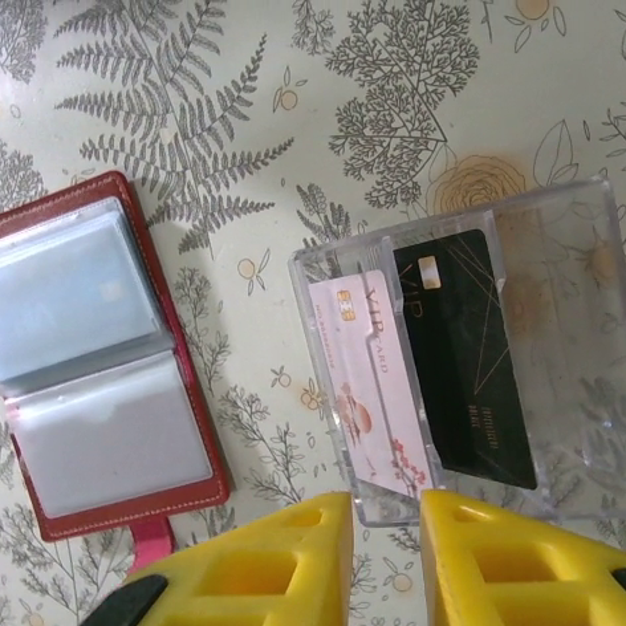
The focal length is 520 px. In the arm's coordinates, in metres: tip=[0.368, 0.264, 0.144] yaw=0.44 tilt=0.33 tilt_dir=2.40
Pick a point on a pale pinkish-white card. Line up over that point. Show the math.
Pale pinkish-white card: pixel (372, 394)
Going straight down, the gripper lands at: (415, 388)
Gap right in the picture ≈ -0.018 m
Gap up in the picture ≈ -0.007 m
Picture right, in the arm's axes = (cos(yaw), sin(yaw)) = (cos(0.44), sin(0.44)) = (0.905, 0.426)
Picture up, in the arm's axes = (-sin(yaw), cos(yaw)) = (-0.426, 0.905)
Move = gap right × picture right + gap up × picture up = -0.018 × (0.905, 0.426) + (-0.007) × (-0.426, 0.905) = (-0.013, -0.014) m
New position = tip + move = (0.368, 0.264) + (-0.013, -0.014) = (0.355, 0.250) m
Distance to move = √((-0.013)² + (-0.014)²) = 0.019 m
Lined up before the move (within 0.02 m)? 0.019 < 0.02, so yes
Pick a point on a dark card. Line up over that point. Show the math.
Dark card: pixel (451, 305)
Going straight down, the gripper lands at: (415, 388)
Gap right in the picture ≈ 0.012 m
Gap up in the picture ≈ 0.028 m
Picture right, in the arm's axes = (cos(yaw), sin(yaw)) = (cos(0.44), sin(0.44)) = (0.905, 0.426)
Picture up, in the arm's axes = (-sin(yaw), cos(yaw)) = (-0.426, 0.905)
Move = gap right × picture right + gap up × picture up = 0.012 × (0.905, 0.426) + 0.028 × (-0.426, 0.905) = (-0.001, 0.030) m
New position = tip + move = (0.368, 0.264) + (-0.001, 0.030) = (0.367, 0.294) m
Distance to move = √((-0.001)² + 0.030²) = 0.030 m
Lined up before the move (within 0.02 m)? 0.030 ≥ 0.02, so no
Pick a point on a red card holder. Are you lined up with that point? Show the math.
Red card holder: pixel (210, 491)
Going straight down, the gripper lands at: (415, 388)
Gap right in the picture ≈ -0.098 m
Gap up in the picture ≈ -0.062 m
Picture right, in the arm's axes = (cos(yaw), sin(yaw)) = (cos(0.44), sin(0.44)) = (0.905, 0.426)
Picture up, in the arm's axes = (-sin(yaw), cos(yaw)) = (-0.426, 0.905)
Move = gap right × picture right + gap up × picture up = -0.098 × (0.905, 0.426) + (-0.062) × (-0.426, 0.905) = (-0.062, -0.098) m
New position = tip + move = (0.368, 0.264) + (-0.062, -0.098) = (0.306, 0.166) m
Distance to move = √((-0.062)² + (-0.098)²) = 0.116 m
Lined up (within 0.02 m)? 0.116 ≥ 0.02, so no
